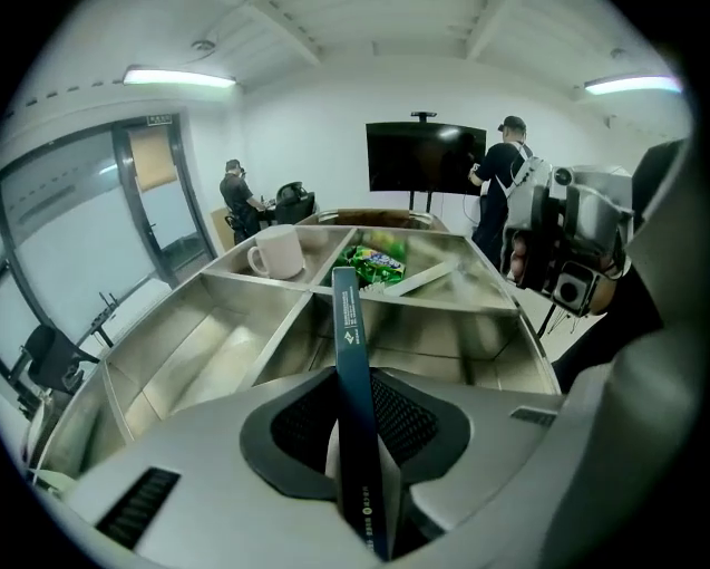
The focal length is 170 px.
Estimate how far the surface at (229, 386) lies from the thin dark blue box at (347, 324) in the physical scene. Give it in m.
0.19
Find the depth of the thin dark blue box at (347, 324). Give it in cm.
11
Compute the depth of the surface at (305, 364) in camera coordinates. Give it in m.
0.19
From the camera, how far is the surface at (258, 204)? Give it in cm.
199
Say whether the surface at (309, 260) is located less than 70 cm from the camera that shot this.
yes
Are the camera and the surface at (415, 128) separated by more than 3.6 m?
no
